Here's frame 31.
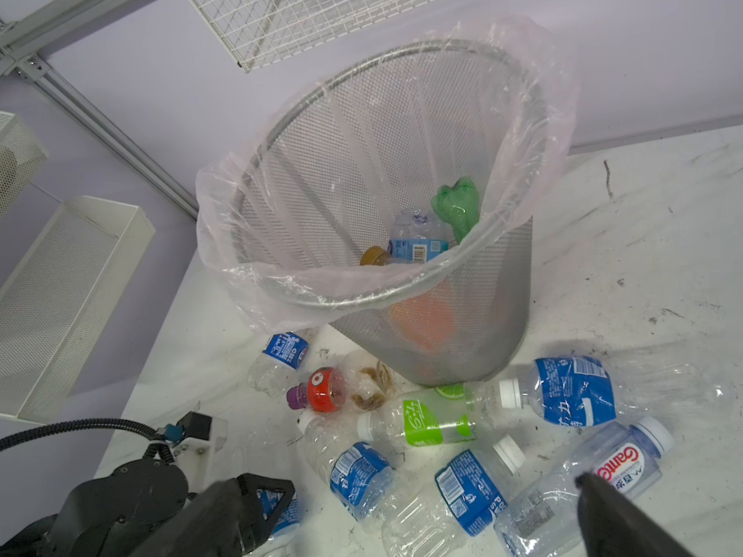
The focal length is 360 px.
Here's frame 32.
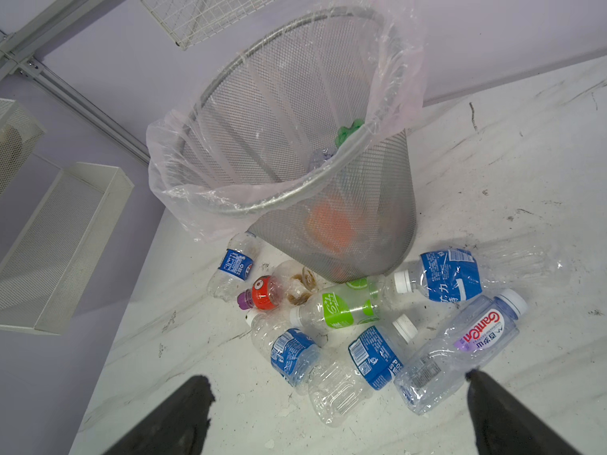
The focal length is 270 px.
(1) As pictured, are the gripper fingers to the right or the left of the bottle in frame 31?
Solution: left
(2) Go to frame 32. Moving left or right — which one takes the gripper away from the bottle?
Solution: left
